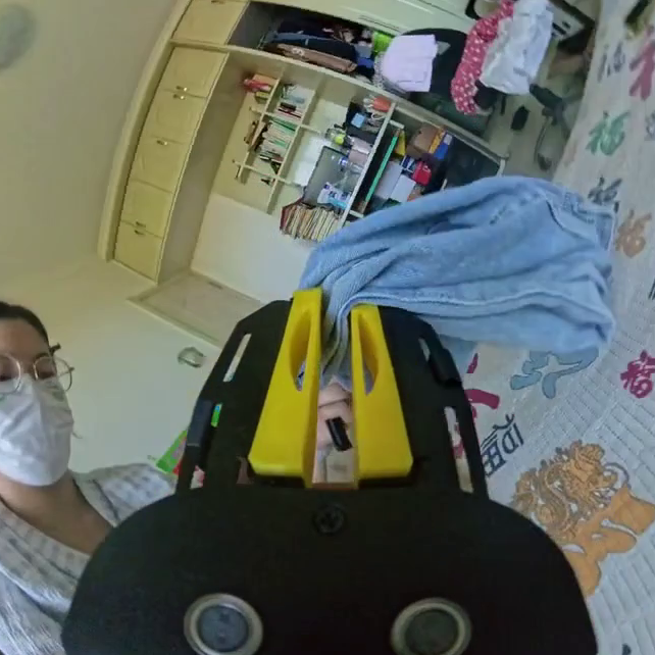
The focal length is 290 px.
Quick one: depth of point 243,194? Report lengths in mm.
2495
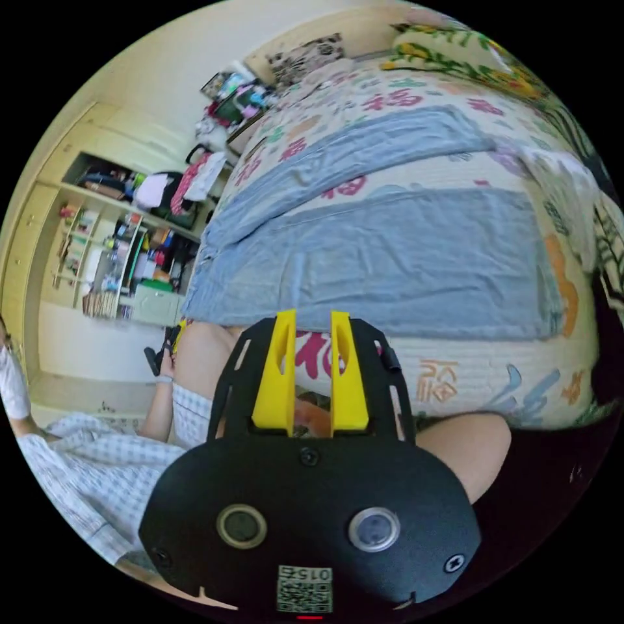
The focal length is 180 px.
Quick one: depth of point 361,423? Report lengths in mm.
58
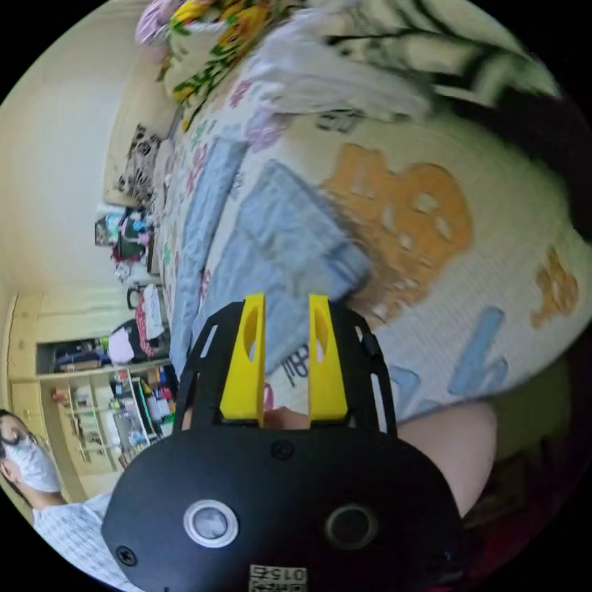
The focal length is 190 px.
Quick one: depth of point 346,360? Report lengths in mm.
77
